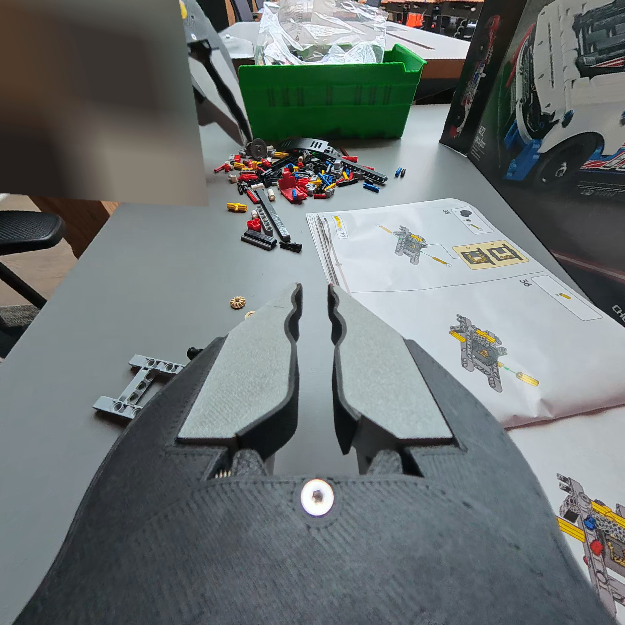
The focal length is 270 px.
Seen from the camera, the green bin at (x=328, y=98) lies at a depth of 0.432 meters.
In camera coordinates, the chair armrest at (x=25, y=230) has a depth of 0.347 meters.
Of the tan gear at (x=237, y=301) and the grey frame assembly at (x=140, y=387), the shallower in depth is the grey frame assembly.
Going straight from the tan gear at (x=237, y=301) to the chair armrest at (x=25, y=230) covers 0.331 meters.
The open instruction booklet at (x=464, y=303) is at a depth of 0.224 meters.
The scene depth at the spot at pixel (x=472, y=28) is 2.749 meters.
Looking at the spot at pixel (x=483, y=622) and the spot at pixel (x=245, y=263), the one further back is the spot at pixel (x=245, y=263).
